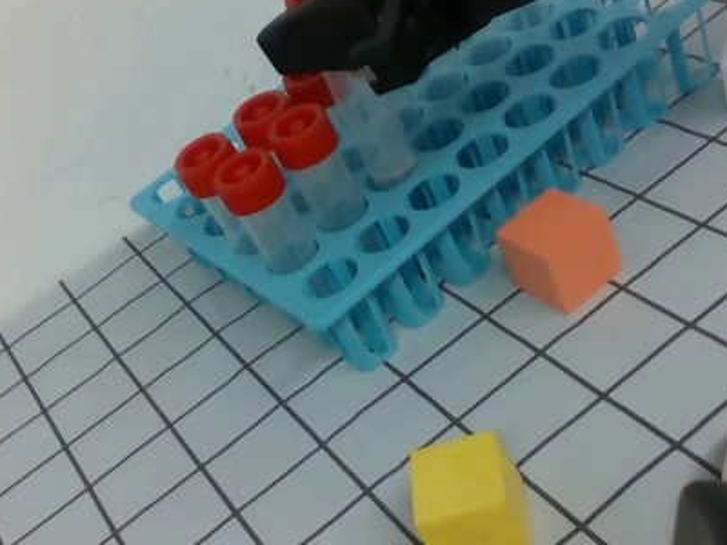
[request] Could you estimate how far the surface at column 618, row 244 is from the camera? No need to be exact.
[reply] Approximately 20 inches
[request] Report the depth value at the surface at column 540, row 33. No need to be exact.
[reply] Approximately 24 inches
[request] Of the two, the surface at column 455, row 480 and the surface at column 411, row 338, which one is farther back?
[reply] The surface at column 411, row 338
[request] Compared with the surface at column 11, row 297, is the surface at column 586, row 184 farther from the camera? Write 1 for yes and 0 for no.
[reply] 0
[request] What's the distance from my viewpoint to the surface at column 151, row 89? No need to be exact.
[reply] Approximately 27 inches
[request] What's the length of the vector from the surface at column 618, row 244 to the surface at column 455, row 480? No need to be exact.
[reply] Approximately 7 inches
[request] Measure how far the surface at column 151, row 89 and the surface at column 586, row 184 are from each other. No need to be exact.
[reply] Approximately 11 inches
